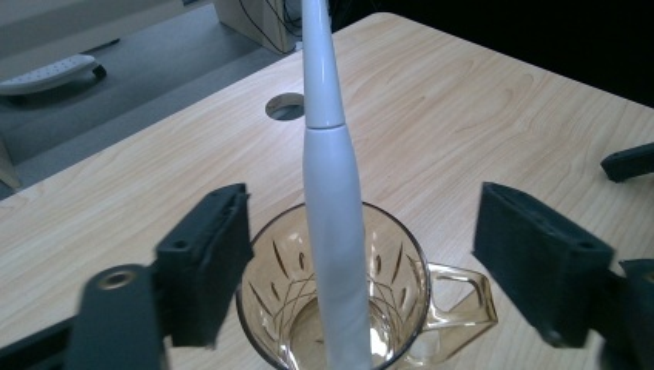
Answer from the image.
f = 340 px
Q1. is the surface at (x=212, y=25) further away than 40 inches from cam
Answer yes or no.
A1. yes

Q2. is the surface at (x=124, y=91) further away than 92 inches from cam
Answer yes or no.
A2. no

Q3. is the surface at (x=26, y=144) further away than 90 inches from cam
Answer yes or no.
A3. no

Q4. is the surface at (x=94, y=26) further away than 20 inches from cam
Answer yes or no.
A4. yes

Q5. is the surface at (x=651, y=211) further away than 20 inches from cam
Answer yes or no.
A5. no

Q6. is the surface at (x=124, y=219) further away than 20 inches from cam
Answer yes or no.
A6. no

